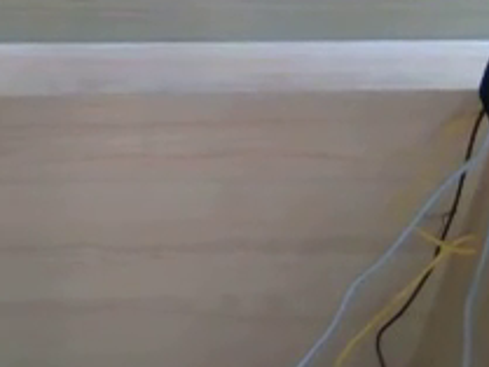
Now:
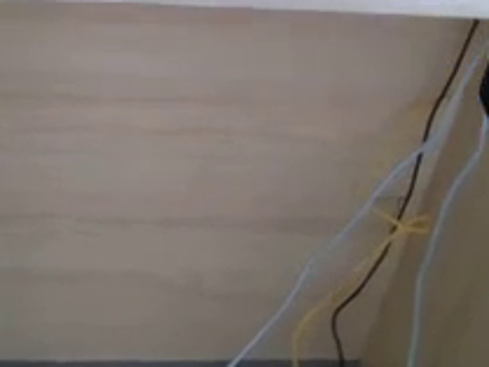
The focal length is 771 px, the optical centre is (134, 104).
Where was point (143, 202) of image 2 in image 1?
[173, 228]
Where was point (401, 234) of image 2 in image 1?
[445, 255]
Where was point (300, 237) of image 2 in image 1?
[339, 257]
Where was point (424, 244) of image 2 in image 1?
[471, 261]
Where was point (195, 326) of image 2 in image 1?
[232, 351]
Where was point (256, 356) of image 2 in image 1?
out of view
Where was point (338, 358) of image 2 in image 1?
out of view
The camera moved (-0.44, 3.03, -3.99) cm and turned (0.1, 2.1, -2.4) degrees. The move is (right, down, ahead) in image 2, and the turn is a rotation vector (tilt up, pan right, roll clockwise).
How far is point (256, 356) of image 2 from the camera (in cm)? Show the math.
In image 1: out of view, so can't triangulate
Depth by eye ~ 117.8 cm
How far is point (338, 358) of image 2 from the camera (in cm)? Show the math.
In image 1: out of view, so can't triangulate
Depth by eye ~ 118.1 cm
